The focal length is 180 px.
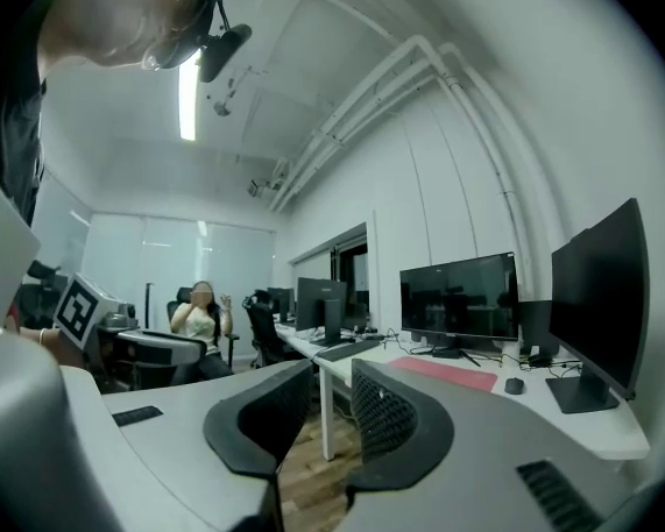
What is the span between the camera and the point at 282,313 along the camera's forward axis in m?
2.21

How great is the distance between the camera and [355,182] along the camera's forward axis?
6.511 ft

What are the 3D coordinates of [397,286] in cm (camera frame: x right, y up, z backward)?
(50.9, -16.0, -132.6)

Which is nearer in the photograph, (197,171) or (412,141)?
(412,141)

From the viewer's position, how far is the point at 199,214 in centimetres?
294.4

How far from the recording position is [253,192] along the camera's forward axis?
3581 mm

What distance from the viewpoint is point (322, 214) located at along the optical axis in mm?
2636

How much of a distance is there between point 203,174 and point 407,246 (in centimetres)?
418.9

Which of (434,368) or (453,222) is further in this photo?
(453,222)

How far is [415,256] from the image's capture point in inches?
48.39

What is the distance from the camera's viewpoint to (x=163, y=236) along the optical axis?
2501mm

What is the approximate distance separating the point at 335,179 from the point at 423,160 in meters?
1.43

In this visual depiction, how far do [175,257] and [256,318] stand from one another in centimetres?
264.5

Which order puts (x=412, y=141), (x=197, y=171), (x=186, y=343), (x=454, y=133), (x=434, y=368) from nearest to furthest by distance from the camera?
(x=186, y=343) < (x=434, y=368) < (x=454, y=133) < (x=412, y=141) < (x=197, y=171)

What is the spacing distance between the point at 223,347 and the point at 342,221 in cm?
291.4

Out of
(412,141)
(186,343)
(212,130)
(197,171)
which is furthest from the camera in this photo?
(197,171)

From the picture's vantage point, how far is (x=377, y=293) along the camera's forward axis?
4.845 ft

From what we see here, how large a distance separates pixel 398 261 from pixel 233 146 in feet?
12.04

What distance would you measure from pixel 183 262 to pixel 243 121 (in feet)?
8.90

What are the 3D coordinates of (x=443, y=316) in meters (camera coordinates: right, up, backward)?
(0.552, -0.243, -0.779)

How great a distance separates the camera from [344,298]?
1.45m

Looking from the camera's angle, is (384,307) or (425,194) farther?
(384,307)

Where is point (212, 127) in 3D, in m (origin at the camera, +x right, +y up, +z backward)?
(-2.092, 2.507, -2.305)
